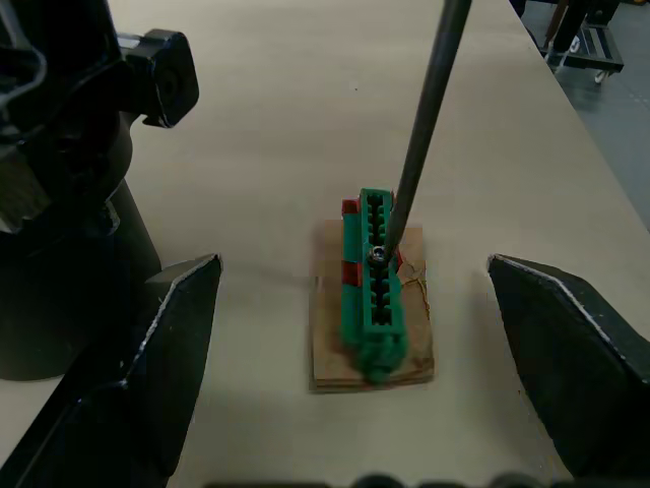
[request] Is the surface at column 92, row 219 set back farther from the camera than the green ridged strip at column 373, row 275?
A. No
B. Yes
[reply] A
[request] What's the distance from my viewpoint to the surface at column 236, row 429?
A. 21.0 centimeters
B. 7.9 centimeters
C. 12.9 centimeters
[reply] B
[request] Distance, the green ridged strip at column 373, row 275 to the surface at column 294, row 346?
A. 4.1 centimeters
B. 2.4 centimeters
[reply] B
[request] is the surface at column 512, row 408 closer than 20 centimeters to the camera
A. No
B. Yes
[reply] B
